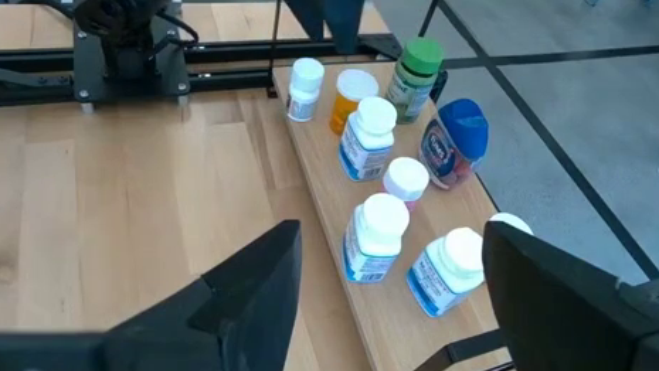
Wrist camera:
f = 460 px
### I want to know how far point (530, 53) is from the camera.
Point (530, 53) appears at a camera distance of 2409 mm.

### I want to know how far point (459, 281) is from the camera.
Point (459, 281) appears at a camera distance of 376 mm.

### I want to know how far point (322, 48) is from the camera.
Point (322, 48) appears at a camera distance of 666 mm.

